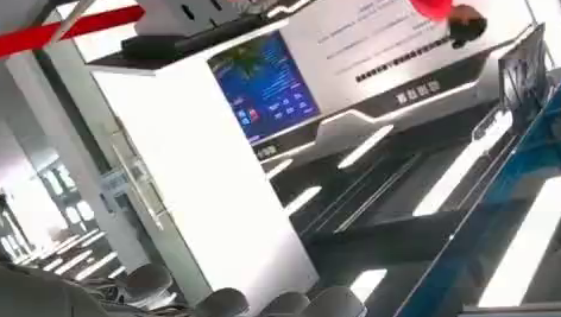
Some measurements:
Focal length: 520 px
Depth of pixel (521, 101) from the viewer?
493.4 cm
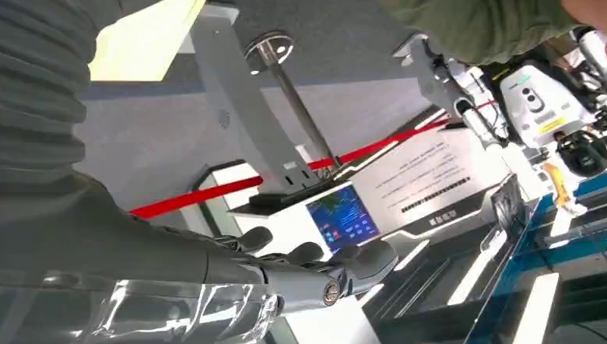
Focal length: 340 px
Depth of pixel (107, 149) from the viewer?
222.6 cm
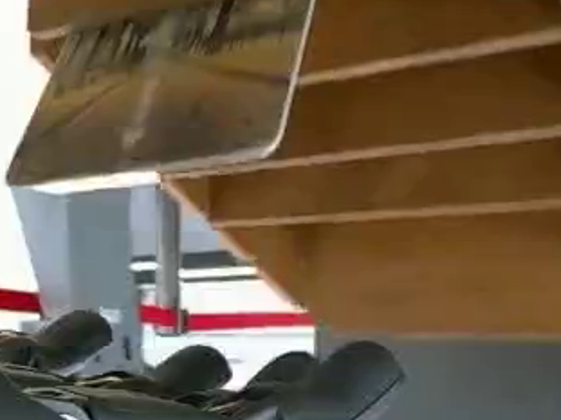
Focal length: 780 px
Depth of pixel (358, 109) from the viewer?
18.1 cm
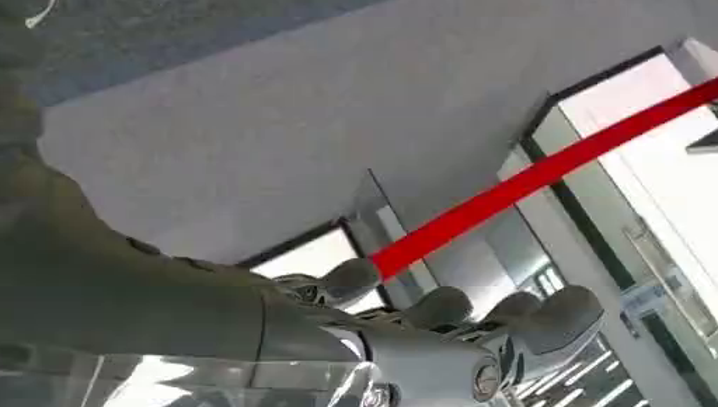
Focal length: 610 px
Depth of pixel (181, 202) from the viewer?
227.8 cm
